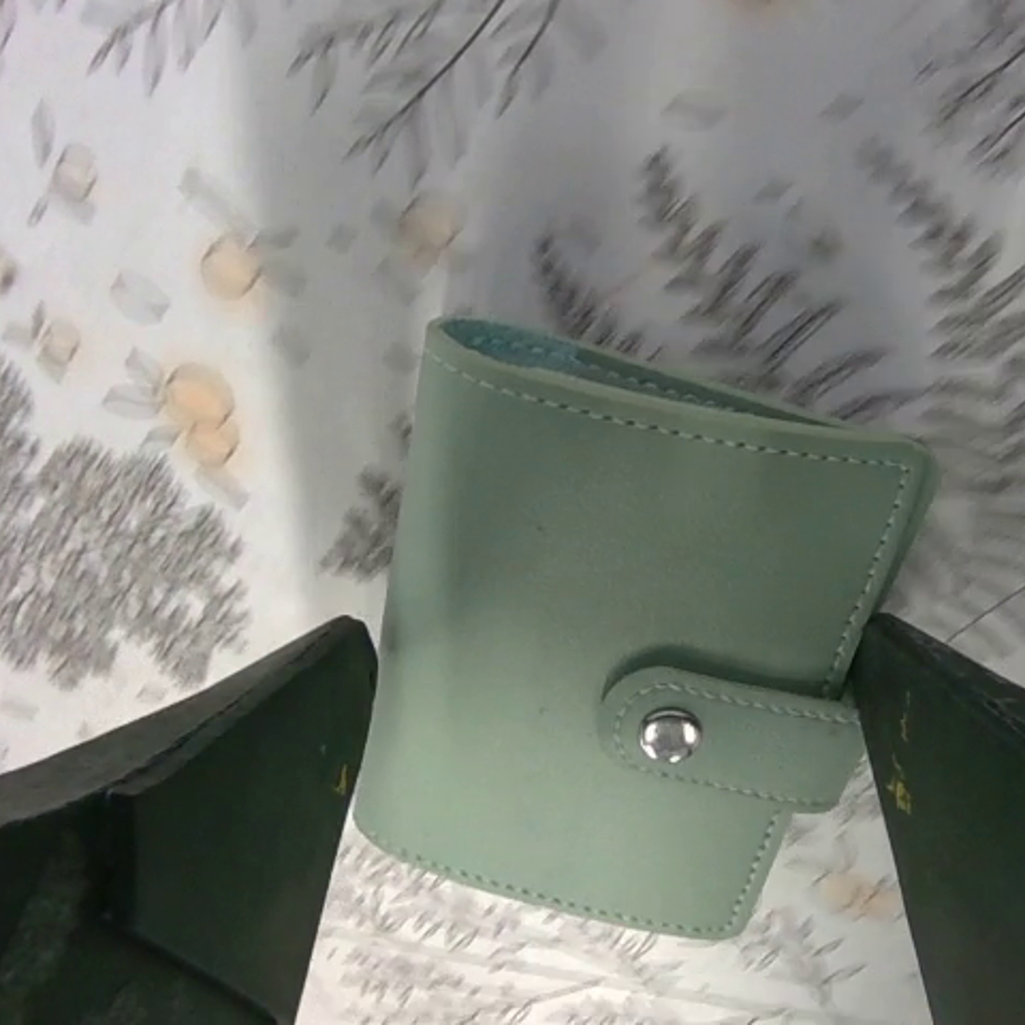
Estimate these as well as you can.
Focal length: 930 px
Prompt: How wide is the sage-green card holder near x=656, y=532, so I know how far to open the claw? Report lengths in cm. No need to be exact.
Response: 7 centimetres.

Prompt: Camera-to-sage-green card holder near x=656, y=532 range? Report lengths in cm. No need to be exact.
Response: 13 centimetres.

